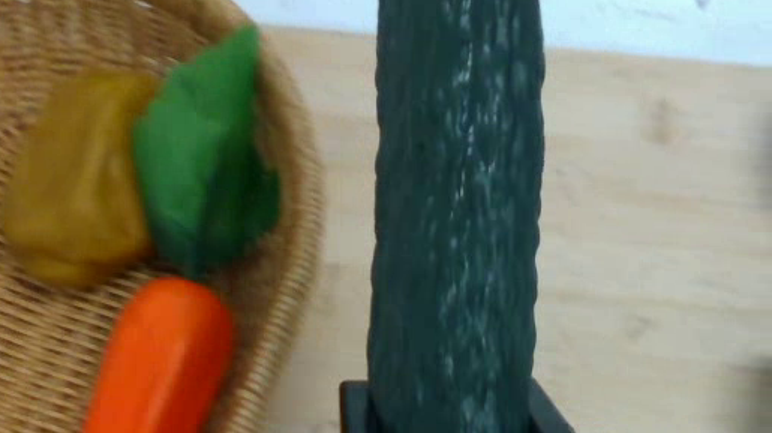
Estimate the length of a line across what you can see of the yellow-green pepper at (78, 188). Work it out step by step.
Real span: about 8.2 cm
Edge pixels: (75, 287), (82, 75)
Span in pixels = sqrt((82 - 75)^2 + (287 - 75)^2) = 212 px
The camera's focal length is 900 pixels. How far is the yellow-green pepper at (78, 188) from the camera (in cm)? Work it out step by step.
Depth = focal length * real span / span in pixels = 900 * 8.2 / 212 = 34.8 cm
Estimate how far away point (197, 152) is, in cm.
33.3
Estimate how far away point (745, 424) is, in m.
0.35
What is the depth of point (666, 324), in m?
0.36
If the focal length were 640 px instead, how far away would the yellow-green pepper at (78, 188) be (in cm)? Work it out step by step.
Depth = focal length * real span / span in pixels = 640 * 8.2 / 212 = 24.8 cm
